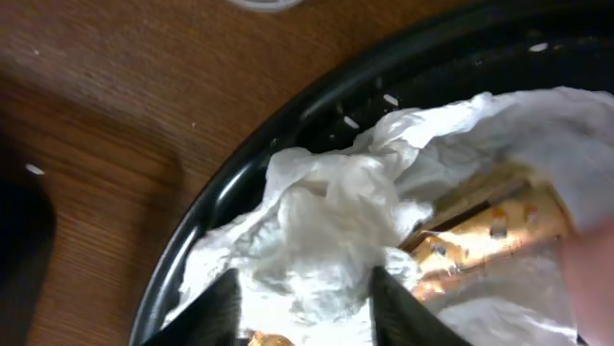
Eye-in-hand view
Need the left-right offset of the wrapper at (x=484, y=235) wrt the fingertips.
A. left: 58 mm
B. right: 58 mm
B.
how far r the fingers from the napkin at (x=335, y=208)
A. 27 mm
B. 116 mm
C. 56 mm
A.
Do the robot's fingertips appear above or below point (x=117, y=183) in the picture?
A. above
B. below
B.
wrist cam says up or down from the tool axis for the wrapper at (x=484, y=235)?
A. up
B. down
A.
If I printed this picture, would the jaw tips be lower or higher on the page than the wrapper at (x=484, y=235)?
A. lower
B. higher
A.
